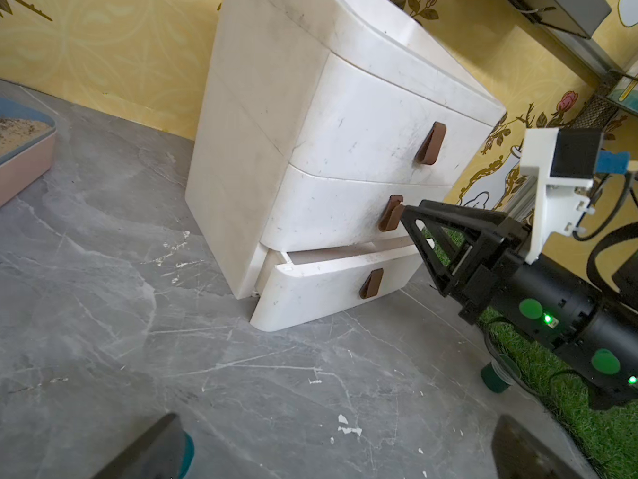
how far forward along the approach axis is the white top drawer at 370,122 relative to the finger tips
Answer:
19.9 cm
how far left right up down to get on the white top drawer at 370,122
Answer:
Right by 2.8 cm, up by 6.2 cm
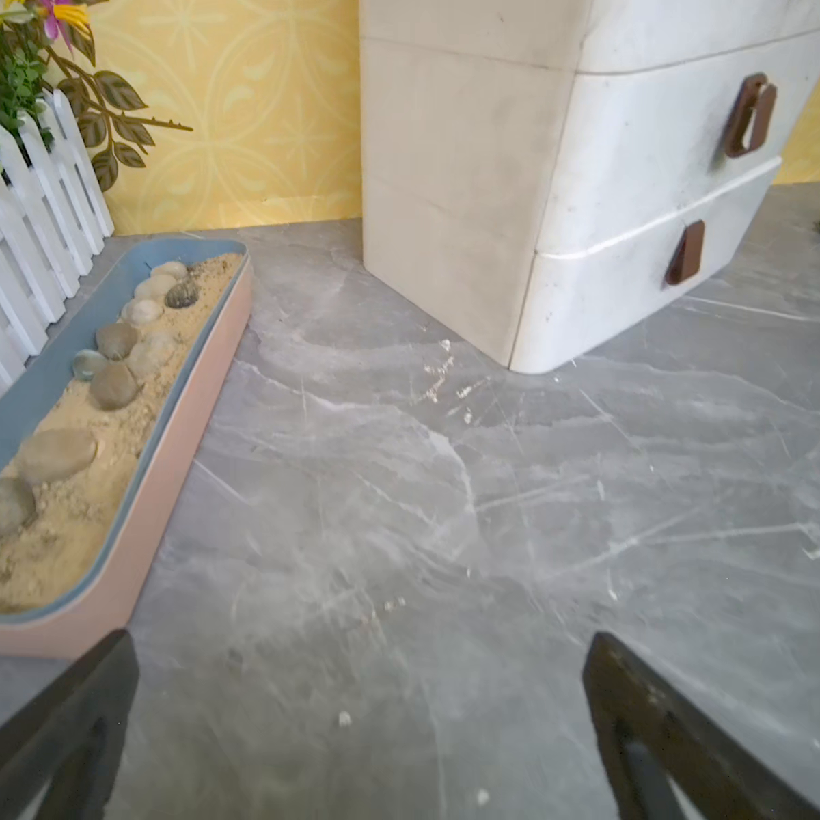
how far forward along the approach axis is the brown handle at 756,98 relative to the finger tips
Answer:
23.3 cm
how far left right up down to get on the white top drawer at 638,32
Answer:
Right by 11.6 cm, up by 12.8 cm
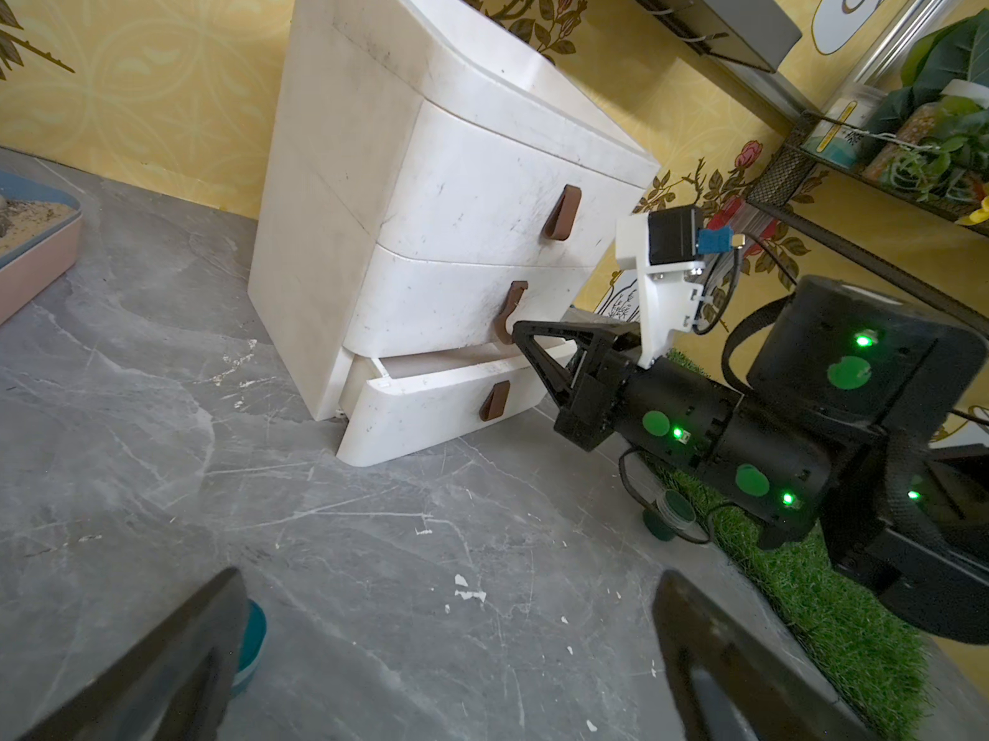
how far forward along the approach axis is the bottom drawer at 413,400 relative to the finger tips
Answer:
18.9 cm
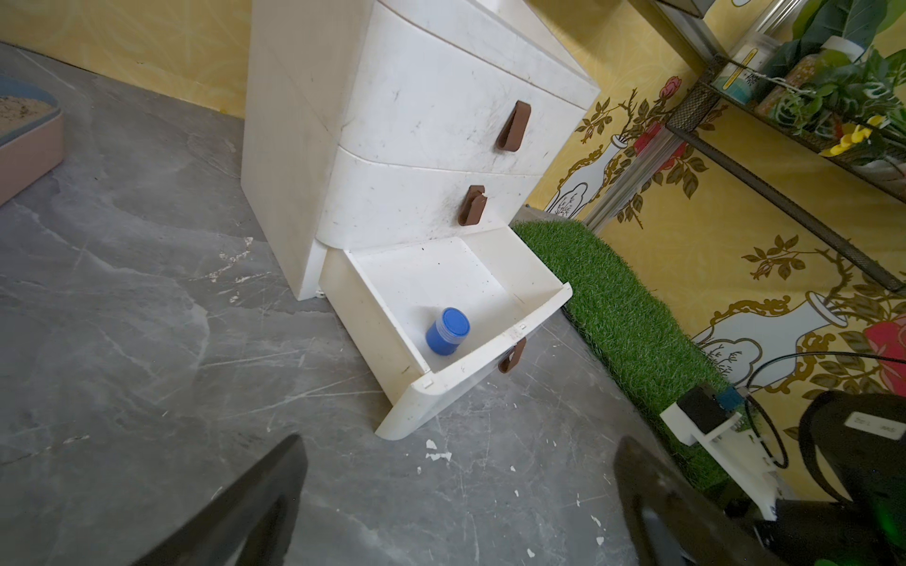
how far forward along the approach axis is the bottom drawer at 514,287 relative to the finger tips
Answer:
32.2 cm
